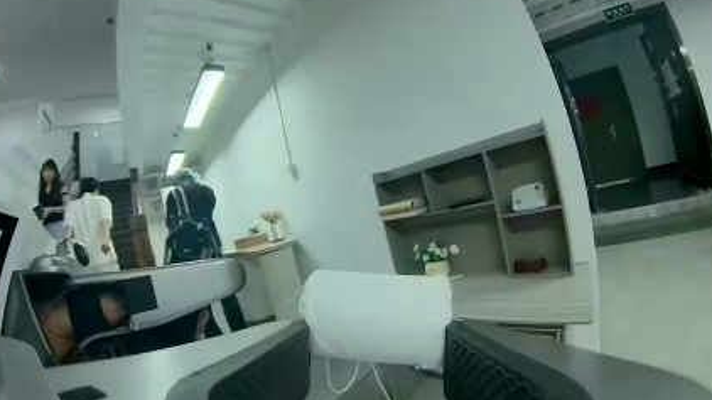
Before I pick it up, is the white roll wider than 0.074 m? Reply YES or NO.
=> NO.
